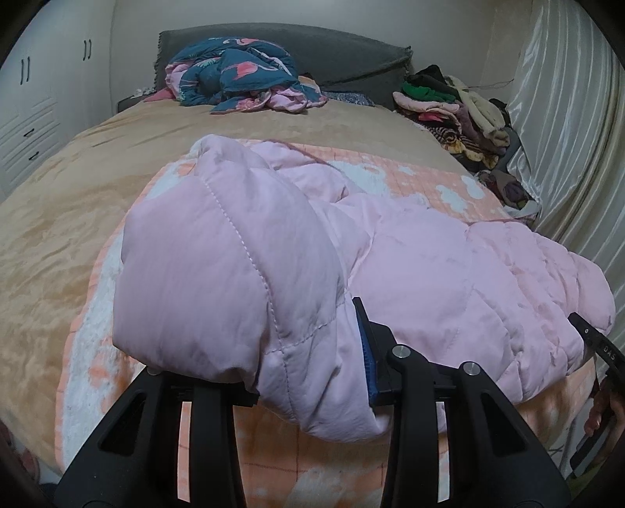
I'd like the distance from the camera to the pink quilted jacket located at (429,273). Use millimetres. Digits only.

131

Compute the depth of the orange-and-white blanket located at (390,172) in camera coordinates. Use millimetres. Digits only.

611

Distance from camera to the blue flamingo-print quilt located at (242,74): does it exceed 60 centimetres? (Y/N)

Y

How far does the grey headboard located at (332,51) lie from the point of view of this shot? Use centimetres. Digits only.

142.9

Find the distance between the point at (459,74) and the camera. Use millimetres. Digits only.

1514

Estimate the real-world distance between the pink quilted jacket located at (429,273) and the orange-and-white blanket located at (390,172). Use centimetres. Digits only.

55.0

